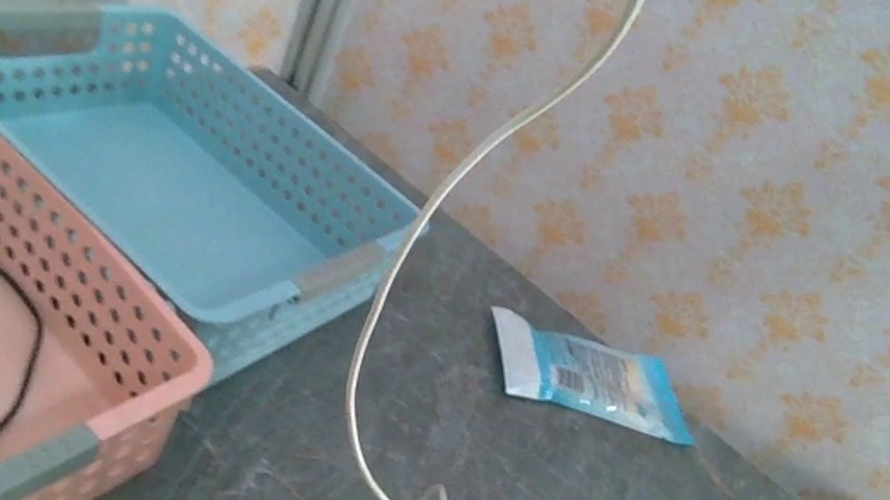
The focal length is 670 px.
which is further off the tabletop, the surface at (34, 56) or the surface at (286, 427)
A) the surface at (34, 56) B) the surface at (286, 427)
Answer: A
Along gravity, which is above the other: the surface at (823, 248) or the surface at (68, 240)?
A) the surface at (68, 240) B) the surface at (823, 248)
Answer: B
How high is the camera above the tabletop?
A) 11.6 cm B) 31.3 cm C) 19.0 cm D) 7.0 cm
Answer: B
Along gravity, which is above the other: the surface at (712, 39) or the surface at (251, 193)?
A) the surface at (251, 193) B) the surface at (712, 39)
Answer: B
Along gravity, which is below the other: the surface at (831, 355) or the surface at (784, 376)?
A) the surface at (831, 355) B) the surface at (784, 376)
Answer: B
